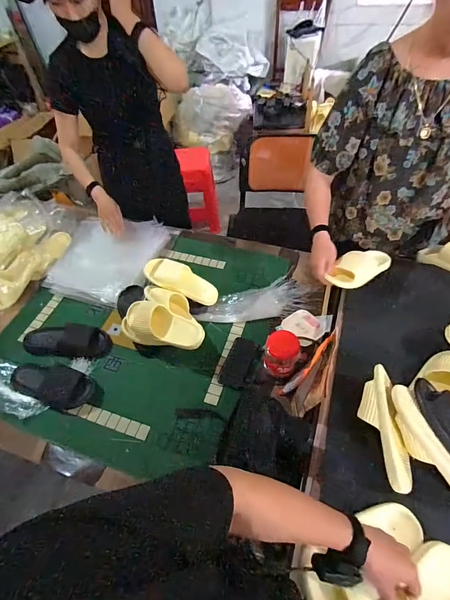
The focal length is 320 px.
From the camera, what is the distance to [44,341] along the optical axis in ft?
3.192

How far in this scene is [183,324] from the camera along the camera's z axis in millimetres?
895

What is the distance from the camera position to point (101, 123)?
4.052 ft

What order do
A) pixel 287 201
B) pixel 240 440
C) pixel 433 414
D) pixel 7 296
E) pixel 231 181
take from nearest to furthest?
pixel 433 414 < pixel 240 440 < pixel 7 296 < pixel 287 201 < pixel 231 181

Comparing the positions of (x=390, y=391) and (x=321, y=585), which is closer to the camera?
(x=321, y=585)

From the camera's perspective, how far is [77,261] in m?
1.151

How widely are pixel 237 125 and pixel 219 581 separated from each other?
271.6 cm

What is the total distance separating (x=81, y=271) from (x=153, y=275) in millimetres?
317

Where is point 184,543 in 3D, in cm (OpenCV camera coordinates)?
(-8.5, 51.2, 63.8)

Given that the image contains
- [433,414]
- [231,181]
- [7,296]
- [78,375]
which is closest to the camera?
[433,414]

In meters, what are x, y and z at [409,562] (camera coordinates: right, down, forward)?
(0.271, 0.387, 0.455)

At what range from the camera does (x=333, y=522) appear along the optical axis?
43.7cm

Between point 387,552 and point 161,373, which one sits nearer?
point 387,552

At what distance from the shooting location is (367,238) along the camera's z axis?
102.5cm

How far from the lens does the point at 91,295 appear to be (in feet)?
3.672

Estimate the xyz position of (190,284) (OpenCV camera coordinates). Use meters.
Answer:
(-0.116, -0.049, 1.044)

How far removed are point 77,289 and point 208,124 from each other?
195.5 cm

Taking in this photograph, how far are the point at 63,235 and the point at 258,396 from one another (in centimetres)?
97.6

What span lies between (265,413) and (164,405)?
28.0 centimetres

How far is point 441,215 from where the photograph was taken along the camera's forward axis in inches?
38.11

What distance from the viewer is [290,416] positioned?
77.8cm

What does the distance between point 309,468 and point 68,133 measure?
1.292m

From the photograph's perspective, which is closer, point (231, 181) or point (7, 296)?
point (7, 296)
